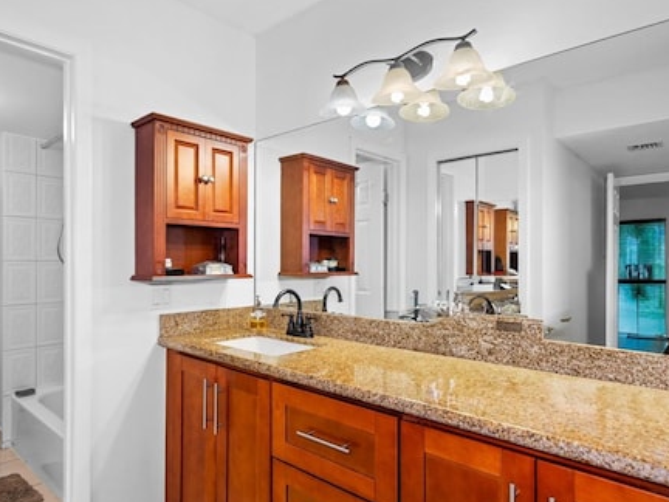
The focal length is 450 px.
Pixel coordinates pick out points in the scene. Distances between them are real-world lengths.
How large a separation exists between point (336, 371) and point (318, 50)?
5.31 ft

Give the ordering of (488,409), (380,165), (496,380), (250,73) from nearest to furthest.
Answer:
(488,409), (496,380), (380,165), (250,73)

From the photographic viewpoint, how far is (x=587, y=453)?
0.98m

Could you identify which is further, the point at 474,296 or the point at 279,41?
the point at 279,41

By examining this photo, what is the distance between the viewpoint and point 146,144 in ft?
6.35

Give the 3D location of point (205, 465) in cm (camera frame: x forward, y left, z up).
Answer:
(184, 55, -90)

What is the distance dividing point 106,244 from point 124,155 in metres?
0.41

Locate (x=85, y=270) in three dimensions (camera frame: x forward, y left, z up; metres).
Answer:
(1.80, 1.05, -0.08)

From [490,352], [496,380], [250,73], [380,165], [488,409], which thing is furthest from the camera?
[250,73]

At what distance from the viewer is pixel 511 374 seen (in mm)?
1580

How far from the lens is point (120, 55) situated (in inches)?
77.2

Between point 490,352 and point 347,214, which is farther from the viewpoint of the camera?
point 347,214

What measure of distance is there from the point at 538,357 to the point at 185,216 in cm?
152

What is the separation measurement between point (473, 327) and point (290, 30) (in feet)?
5.82

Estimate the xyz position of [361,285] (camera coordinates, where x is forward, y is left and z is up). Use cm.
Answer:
(220, -12, -17)

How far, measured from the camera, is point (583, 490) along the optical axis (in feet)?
3.30

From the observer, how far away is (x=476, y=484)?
1.13 meters

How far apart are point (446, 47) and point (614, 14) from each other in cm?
54

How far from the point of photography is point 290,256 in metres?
2.47

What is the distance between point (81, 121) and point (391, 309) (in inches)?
61.4

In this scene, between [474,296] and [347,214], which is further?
[347,214]

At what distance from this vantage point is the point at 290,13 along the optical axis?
2379 mm

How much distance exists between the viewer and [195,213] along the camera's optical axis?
6.77 feet
